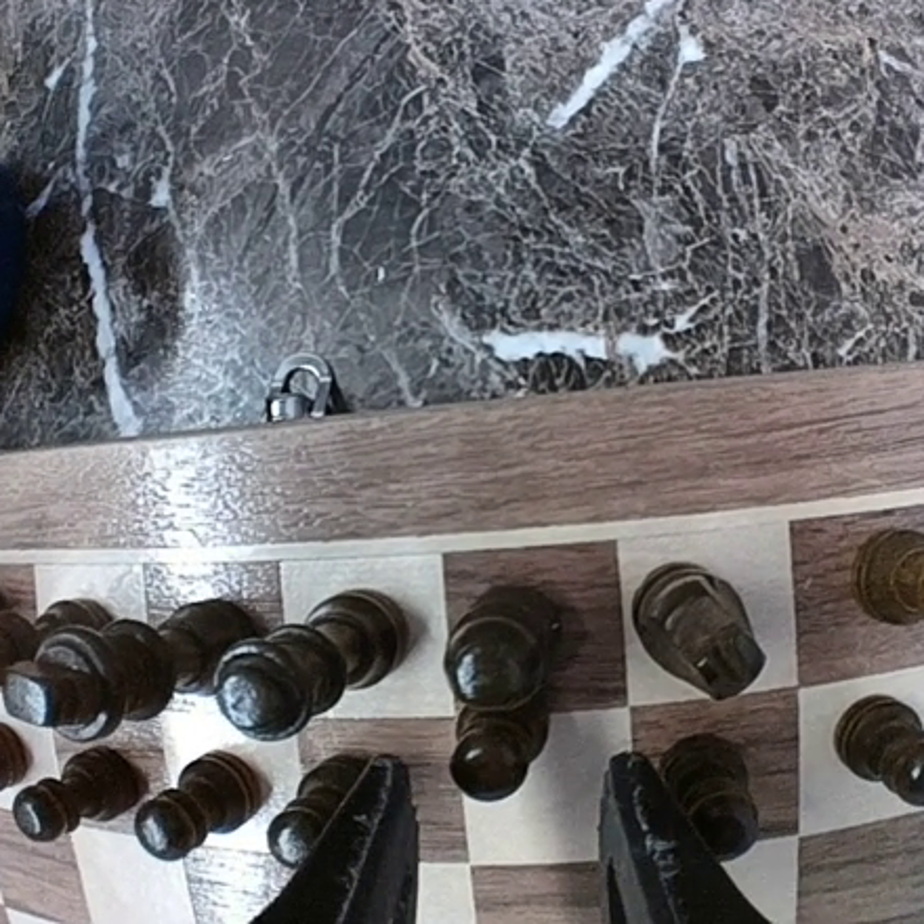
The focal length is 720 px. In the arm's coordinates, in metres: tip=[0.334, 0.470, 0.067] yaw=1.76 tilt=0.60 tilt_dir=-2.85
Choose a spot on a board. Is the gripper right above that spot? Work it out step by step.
Board: at (761, 481)
Spot straight below the gripper: (508, 787)
Gap right in the image ≈ 0.043 m
Gap up in the image ≈ 0.045 m
Image right, in the arm's axes = (cos(yaw), sin(yaw)) = (cos(1.76), sin(1.76)) = (-0.188, 0.982)
Image up, in the arm's axes = (-sin(yaw), cos(yaw)) = (-0.982, -0.188)
Move = gap right · image right + gap up · image up = 0.043 · (-0.188, 0.982) + 0.045 · (-0.982, -0.188) = (-0.052, 0.034) m
Goal = tip + move = (0.334, 0.470) + (-0.052, 0.034) = (0.282, 0.504) m
Distance to move = √((-0.052)² + 0.034²) = 0.062 m
Lined up (within 0.02 m)? 0.062 ≥ 0.02, so no
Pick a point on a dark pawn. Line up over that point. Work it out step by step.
Dark pawn: at (887, 746)
Spot straight below the gripper: (508, 787)
Gap right in the image ≈ 0.061 m
Gap up in the image ≈ 0.000 m
Image right, in the arm's axes = (cos(yaw), sin(yaw)) = (cos(1.76), sin(1.76)) = (-0.188, 0.982)
Image up, in the arm's axes = (-sin(yaw), cos(yaw)) = (-0.982, -0.188)
Move = gap right · image right + gap up · image up = 0.061 · (-0.188, 0.982) + 0.000 · (-0.982, -0.188) = (-0.011, 0.060) m
Goal = tip + move = (0.334, 0.470) + (-0.011, 0.060) = (0.323, 0.530) m
Distance to move = √((-0.011)² + 0.060²) = 0.061 m
Lined up already (within 0.02 m)? 0.061 ≥ 0.02, so no
